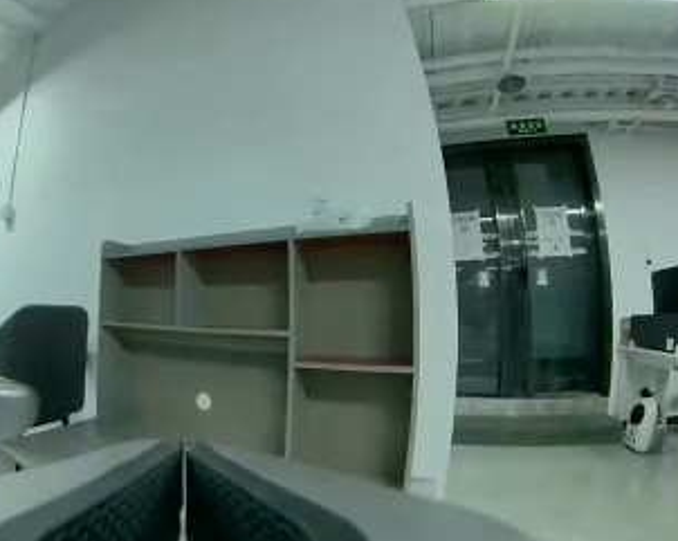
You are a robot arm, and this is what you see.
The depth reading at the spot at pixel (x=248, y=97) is 38 inches.
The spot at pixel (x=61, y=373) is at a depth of 31 inches.
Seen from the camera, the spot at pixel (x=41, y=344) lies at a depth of 28 inches.
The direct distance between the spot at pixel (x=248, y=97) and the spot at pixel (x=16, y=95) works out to 69 inches.
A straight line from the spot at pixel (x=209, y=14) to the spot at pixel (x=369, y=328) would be 48 inches long.
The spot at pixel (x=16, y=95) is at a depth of 51 inches.
